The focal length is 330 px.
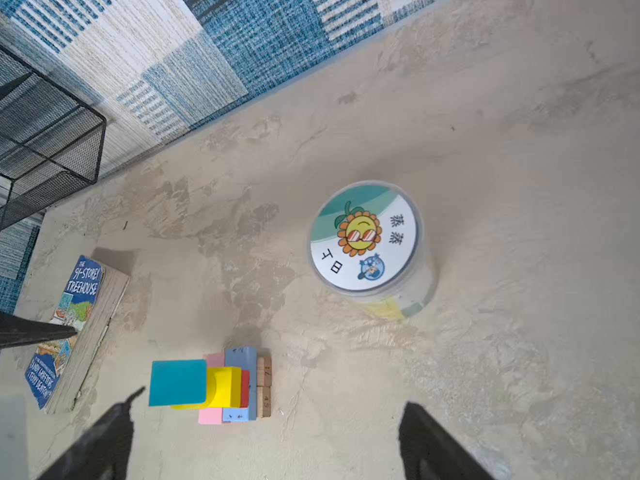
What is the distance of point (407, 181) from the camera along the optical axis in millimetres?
340

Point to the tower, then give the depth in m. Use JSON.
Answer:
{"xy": [229, 386], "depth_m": 0.268}

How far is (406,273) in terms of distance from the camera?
0.222 m

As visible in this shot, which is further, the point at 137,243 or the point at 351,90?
the point at 137,243

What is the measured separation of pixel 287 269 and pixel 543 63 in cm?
29.5

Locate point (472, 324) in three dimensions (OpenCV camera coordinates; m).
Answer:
(0.114, 0.061, 0.276)

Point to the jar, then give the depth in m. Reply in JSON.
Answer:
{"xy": [364, 245], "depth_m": 0.236}

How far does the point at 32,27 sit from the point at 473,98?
1.820 feet

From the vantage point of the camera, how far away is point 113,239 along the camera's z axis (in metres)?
0.517

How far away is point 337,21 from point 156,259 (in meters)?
0.398

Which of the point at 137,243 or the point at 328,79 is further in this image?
the point at 137,243

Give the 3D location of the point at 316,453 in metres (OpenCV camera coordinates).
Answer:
(-0.005, 0.170, 0.282)

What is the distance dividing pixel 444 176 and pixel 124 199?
51.8 cm

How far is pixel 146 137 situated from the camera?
568 mm

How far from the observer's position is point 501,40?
0.356 m

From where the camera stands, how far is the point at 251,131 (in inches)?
18.28

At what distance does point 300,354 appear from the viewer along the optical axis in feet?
1.043

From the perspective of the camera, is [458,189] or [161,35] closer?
[458,189]

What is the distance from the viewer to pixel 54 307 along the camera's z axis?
1.716ft
